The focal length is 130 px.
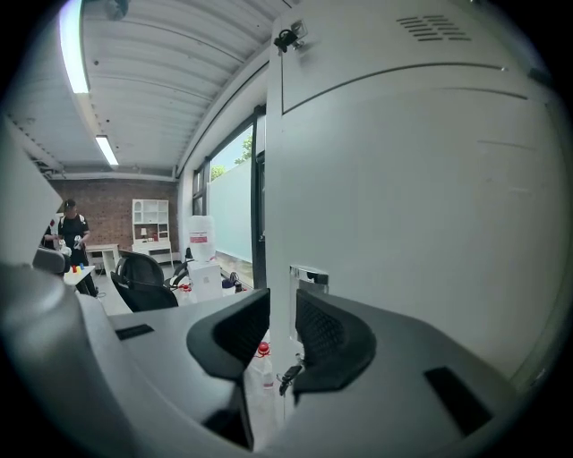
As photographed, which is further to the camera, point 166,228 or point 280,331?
point 166,228

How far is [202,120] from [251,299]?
8.135ft

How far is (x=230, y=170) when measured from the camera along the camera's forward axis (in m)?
1.805

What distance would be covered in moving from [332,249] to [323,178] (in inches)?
2.41

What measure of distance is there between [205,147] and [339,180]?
9.092ft

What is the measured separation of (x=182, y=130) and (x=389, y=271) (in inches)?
123.34

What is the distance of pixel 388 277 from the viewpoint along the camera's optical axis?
0.080 meters

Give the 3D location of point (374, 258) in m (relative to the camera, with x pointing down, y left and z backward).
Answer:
(0.023, -0.065, -0.086)

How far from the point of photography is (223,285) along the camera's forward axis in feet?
5.460

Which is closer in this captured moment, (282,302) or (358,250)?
(358,250)

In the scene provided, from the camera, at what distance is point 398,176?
7.3cm

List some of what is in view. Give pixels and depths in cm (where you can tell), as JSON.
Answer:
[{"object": "handle", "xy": [309, 276], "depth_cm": 12.7}, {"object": "person", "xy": [71, 232]}, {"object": "hanging key", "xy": [288, 375]}, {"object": "door", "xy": [403, 224], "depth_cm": 7.3}]

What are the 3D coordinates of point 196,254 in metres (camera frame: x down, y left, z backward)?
(0.290, 0.895, -1.207)

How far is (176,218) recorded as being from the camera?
11.207 feet

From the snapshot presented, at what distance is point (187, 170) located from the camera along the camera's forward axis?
9.401 feet

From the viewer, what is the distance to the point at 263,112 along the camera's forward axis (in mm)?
1284

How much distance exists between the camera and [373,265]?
87 millimetres

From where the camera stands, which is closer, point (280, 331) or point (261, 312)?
point (261, 312)
